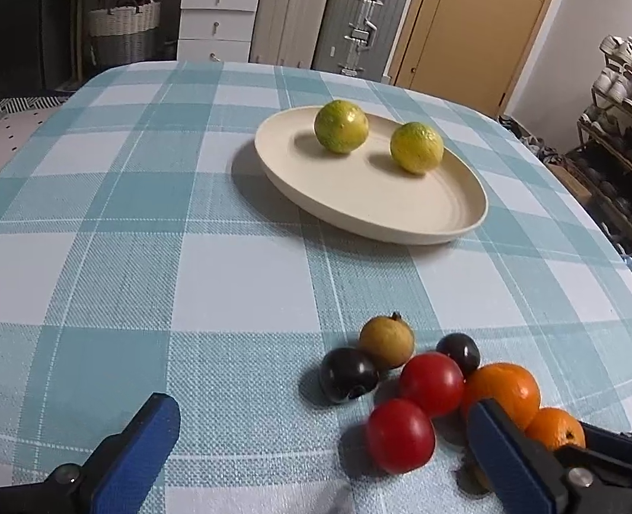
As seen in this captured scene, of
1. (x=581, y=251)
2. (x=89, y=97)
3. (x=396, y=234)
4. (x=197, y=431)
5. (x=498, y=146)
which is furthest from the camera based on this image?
(x=498, y=146)

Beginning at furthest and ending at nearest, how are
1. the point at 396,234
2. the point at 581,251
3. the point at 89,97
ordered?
the point at 89,97
the point at 581,251
the point at 396,234

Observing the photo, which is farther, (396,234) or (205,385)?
(396,234)

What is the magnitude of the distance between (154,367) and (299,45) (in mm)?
1713

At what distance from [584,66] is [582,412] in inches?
96.77

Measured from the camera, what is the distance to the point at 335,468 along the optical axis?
0.136 metres

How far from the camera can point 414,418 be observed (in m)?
0.131

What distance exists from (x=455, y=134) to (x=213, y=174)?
0.357 metres

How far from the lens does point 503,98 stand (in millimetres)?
2272

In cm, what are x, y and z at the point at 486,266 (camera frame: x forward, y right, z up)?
(26.1, 13.1, -0.5)

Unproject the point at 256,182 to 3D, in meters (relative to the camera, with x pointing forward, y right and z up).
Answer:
(0.274, -0.046, 0.058)

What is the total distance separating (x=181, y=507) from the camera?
0.110 meters

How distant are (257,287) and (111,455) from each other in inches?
5.37

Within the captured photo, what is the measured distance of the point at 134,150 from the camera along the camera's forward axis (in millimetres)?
281

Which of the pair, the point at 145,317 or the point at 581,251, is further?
the point at 581,251

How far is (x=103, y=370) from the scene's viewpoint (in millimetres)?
144

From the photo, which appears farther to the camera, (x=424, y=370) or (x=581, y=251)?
(x=581, y=251)

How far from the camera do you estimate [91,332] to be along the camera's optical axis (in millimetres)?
156

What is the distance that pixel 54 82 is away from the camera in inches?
54.67

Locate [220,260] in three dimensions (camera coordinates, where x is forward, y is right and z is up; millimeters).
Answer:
(210, -56, -1)

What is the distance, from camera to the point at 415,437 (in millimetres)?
126

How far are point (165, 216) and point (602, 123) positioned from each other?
194.4 centimetres

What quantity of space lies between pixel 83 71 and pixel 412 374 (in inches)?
82.77
